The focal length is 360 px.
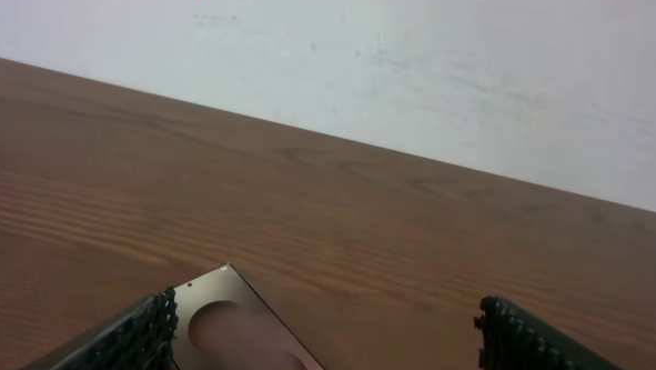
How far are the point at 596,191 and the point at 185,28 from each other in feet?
2.573

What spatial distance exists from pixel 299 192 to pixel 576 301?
34.1 cm

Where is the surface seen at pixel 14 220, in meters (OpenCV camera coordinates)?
(-0.261, 0.030, 0.303)

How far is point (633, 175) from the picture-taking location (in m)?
0.663

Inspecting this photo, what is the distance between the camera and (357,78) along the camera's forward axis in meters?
0.571

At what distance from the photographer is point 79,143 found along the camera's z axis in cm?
41.7

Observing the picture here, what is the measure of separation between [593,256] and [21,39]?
0.889 m

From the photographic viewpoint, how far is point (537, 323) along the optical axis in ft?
0.243

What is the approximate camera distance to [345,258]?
363mm

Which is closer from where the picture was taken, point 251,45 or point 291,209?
point 291,209

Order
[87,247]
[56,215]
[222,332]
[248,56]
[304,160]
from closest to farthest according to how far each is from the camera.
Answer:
[222,332]
[87,247]
[56,215]
[304,160]
[248,56]

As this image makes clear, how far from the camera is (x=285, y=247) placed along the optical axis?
356 mm

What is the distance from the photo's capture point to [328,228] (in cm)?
39.9

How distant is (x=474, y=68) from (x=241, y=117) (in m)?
0.380

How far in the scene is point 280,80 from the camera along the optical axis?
1.880ft

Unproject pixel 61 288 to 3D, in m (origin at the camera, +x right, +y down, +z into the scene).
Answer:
(-0.192, 0.075, 0.262)

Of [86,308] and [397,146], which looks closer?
[86,308]

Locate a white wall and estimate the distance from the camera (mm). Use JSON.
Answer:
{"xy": [424, 65], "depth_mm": 561}
